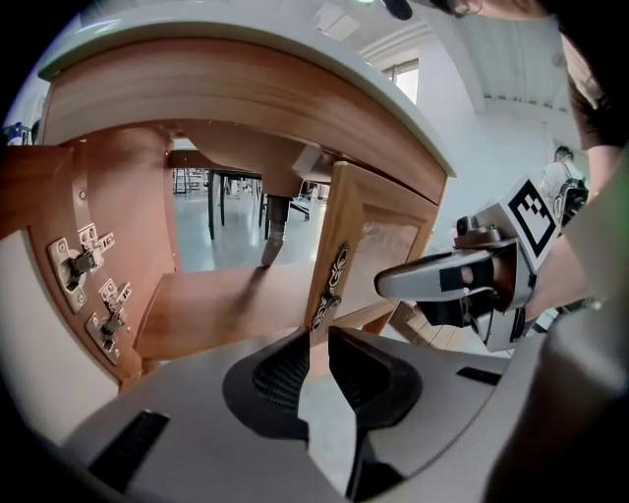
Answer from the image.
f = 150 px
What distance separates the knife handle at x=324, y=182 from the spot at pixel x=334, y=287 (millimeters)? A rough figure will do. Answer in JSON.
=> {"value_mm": null}
